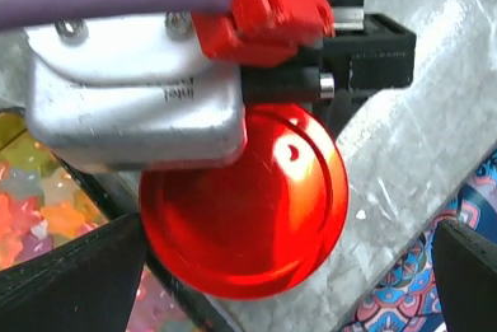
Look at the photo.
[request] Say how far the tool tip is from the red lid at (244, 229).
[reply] 1.3cm.
